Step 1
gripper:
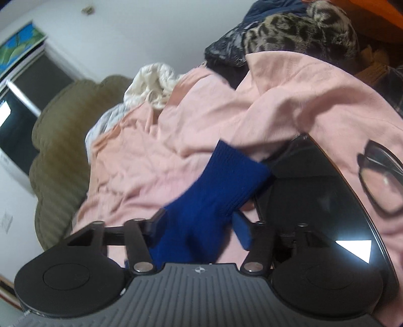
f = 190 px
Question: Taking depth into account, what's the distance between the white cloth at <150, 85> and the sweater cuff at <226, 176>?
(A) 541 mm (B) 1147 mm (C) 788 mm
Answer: (A)

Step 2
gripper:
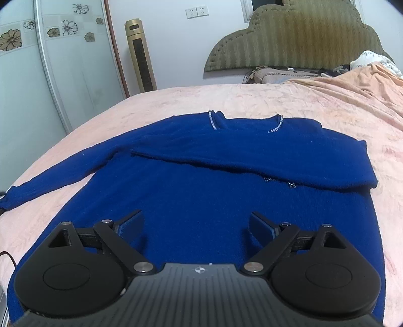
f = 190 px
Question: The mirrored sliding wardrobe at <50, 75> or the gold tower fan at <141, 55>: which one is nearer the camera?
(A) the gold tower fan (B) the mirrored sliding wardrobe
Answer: (B)

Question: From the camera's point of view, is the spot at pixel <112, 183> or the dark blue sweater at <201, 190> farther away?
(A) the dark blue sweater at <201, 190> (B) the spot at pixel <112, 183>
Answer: (B)

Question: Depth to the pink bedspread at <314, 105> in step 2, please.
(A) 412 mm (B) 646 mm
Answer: (A)

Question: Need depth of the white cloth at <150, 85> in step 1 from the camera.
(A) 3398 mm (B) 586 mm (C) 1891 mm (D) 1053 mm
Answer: (B)

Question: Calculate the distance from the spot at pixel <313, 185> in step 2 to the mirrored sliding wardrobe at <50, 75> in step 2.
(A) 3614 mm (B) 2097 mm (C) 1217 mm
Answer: (C)

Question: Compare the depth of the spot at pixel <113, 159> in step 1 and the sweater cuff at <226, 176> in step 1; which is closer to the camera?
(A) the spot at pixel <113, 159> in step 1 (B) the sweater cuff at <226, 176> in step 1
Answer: (B)

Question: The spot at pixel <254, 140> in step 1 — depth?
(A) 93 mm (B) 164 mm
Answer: (B)

